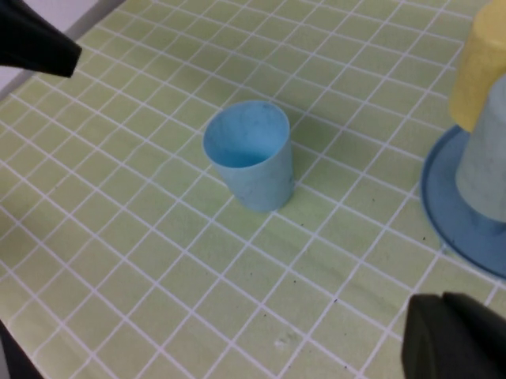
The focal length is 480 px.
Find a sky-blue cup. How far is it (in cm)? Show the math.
Pixel: (247, 144)
Opposite edges: (243, 102), (252, 209)
Span in pixels = sqrt((252 - 243)^2 + (209 - 102)^2) = 107 px
Real span: about 11.1 cm
Distance from the camera = focal length * real span / span in pixels = 480 * 11.1 / 107 = 49.8 cm
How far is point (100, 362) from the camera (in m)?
0.454
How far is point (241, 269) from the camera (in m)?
0.466
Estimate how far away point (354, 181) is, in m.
0.486
